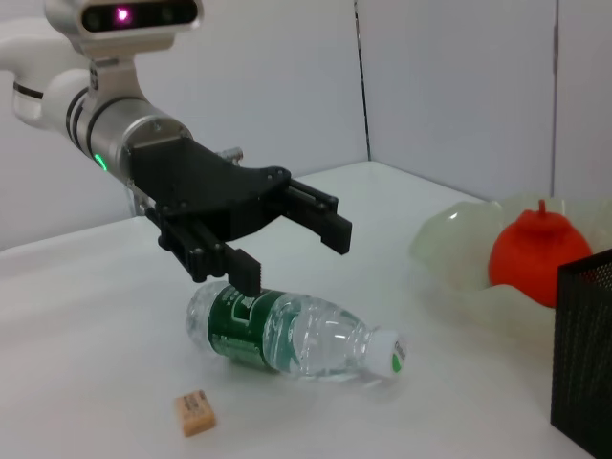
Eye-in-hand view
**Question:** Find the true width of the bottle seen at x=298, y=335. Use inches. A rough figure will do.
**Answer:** About 2 in, judging by the image.

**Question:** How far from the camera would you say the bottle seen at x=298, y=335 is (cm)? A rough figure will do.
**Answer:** It's about 42 cm away.

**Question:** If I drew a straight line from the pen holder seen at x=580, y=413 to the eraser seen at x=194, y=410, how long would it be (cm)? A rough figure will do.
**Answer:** About 25 cm, straight-line.

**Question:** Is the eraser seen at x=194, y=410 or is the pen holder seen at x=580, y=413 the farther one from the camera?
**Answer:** It would be the eraser.

